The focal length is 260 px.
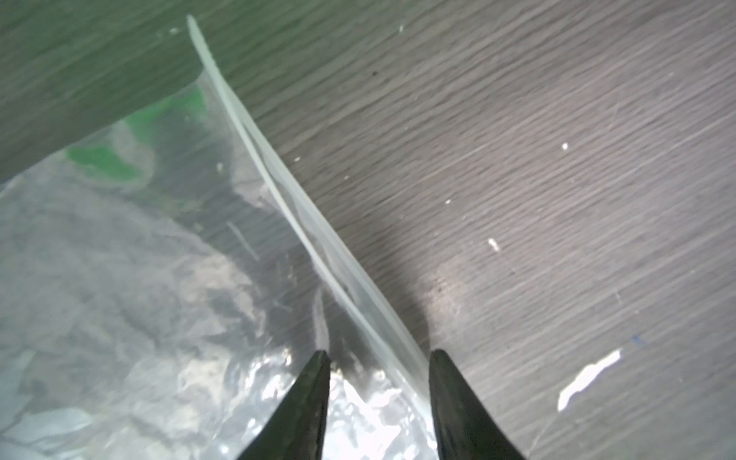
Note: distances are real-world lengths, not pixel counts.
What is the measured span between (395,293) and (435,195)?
0.120ft

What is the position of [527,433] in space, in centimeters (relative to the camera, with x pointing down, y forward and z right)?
(8.3, 10.8, 6.4)

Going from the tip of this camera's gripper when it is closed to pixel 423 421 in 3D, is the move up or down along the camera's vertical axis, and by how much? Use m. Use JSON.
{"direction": "down", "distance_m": 0.026}

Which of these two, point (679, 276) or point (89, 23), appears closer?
point (89, 23)

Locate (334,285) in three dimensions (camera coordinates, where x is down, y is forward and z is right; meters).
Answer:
(0.021, 0.092, -0.014)

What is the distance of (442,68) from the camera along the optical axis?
0.280ft

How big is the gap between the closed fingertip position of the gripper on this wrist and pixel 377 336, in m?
0.010

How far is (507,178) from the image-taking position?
9.2 cm

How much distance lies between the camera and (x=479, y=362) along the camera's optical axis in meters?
0.101

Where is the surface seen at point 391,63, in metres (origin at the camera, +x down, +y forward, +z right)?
(-0.048, 0.084, 0.006)

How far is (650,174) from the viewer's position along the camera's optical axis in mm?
96

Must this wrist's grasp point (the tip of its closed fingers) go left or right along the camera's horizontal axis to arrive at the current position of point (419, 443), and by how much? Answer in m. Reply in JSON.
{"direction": "right", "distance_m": 0.018}

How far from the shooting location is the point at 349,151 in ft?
0.285

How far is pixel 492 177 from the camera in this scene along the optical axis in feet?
0.301

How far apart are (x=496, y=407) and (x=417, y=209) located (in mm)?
84

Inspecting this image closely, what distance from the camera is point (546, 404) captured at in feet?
0.349

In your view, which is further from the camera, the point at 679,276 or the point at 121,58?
the point at 679,276

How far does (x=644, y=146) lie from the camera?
94 mm

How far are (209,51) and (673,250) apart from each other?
0.180 metres

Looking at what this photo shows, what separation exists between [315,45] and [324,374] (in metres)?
0.102

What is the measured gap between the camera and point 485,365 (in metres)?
0.102

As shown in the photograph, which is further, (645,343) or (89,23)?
(645,343)

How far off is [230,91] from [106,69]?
36 millimetres

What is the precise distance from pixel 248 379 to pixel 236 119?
0.086m

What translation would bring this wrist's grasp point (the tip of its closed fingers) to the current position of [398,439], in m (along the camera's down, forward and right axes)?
(0.032, 0.009, 0.010)
